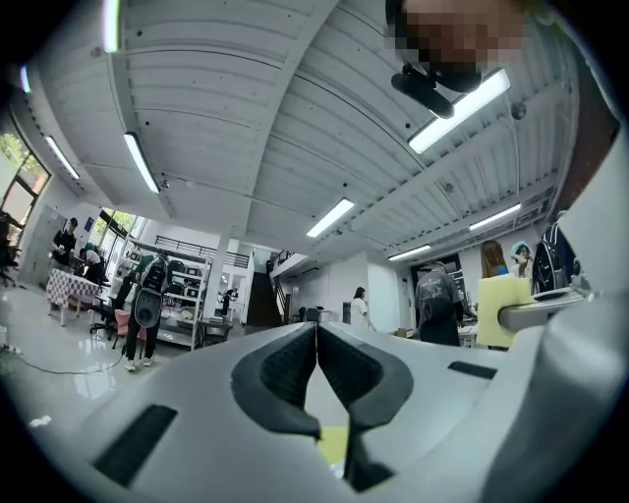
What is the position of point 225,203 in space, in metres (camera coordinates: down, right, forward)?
(-0.935, -1.739, 2.624)

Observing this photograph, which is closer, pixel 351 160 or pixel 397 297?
pixel 351 160

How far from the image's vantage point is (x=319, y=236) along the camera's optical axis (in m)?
3.81

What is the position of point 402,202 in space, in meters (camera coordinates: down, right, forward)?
(-0.876, 1.609, 2.400)

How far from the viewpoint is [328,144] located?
154.6 centimetres

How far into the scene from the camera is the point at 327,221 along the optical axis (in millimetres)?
2393

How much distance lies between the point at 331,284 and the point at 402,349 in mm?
5146

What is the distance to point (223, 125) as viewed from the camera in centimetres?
124.9

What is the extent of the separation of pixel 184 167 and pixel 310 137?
200.2cm

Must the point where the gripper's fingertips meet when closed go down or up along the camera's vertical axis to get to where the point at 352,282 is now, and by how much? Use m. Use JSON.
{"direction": "down", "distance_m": 0.887}

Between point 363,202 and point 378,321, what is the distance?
304.6 centimetres

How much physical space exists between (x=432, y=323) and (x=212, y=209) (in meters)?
3.80

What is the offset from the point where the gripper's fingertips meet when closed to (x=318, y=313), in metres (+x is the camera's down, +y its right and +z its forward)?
(1.964, 0.160, 4.443)

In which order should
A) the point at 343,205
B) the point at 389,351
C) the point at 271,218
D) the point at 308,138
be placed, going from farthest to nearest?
the point at 271,218 > the point at 343,205 > the point at 308,138 > the point at 389,351

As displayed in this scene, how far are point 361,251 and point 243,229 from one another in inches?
129.16

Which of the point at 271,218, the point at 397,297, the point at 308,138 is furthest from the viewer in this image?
the point at 397,297

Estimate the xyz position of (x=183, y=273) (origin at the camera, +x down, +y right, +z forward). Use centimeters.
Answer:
(42.9, -247.0, 227.9)

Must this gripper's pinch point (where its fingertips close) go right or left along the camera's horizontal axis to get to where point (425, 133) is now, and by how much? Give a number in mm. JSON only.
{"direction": "right", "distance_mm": 994}

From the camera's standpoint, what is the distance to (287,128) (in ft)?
4.47

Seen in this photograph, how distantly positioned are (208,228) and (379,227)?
4.08 metres

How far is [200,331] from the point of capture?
2.29m

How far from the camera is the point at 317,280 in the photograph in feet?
18.75

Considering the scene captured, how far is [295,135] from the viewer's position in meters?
1.44

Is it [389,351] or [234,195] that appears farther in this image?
[234,195]

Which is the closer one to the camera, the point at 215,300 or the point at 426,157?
the point at 426,157

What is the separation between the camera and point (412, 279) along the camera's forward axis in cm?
473.1

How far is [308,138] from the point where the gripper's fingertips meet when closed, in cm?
192.7
